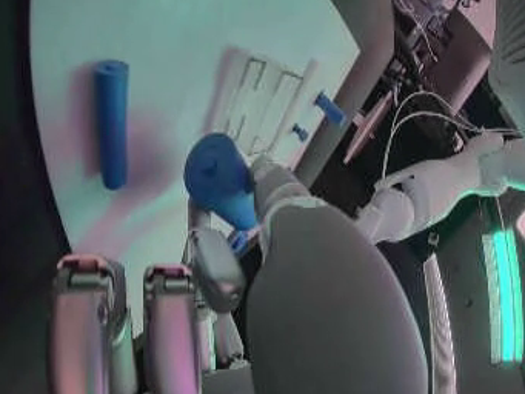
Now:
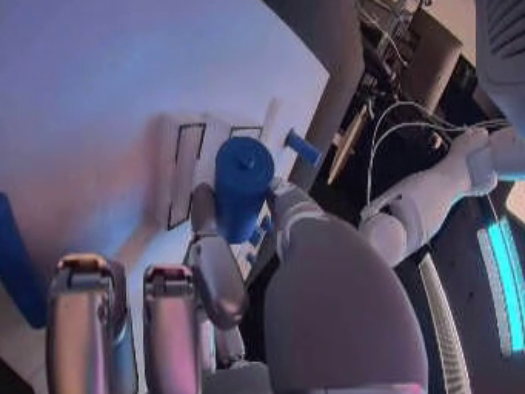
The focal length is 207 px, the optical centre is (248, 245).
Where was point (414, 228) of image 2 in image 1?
[422, 210]
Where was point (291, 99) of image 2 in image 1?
[326, 64]
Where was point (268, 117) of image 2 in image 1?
[307, 73]
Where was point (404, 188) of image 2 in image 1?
[417, 171]
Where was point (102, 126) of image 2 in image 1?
[197, 42]
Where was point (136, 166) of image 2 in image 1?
[210, 82]
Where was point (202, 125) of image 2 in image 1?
[263, 63]
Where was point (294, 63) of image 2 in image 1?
[333, 34]
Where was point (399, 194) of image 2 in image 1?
[412, 175]
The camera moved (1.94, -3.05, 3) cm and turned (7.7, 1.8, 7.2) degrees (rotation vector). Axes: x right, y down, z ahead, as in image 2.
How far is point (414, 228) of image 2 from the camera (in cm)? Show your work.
Match in image 1: (422, 210)
Lens distortion: too large to triangulate
Depth by eye ≈ 31.2 cm
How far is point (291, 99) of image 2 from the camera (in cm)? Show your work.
Match in image 1: (326, 64)
Lens distortion: too large to triangulate
Depth by eye ≈ 19.6 cm
